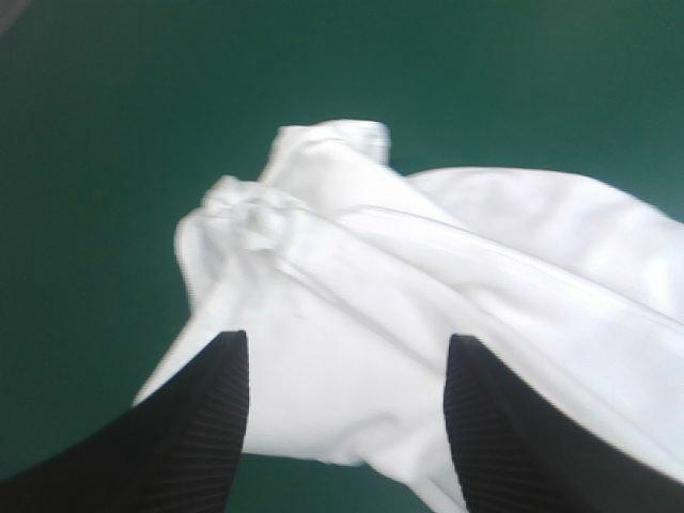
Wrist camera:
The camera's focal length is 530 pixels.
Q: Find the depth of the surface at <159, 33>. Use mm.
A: 406 mm
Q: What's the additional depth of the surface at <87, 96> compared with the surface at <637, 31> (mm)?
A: 172 mm
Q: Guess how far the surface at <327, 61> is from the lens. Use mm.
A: 331 mm
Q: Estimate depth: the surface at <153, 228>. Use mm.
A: 360 mm
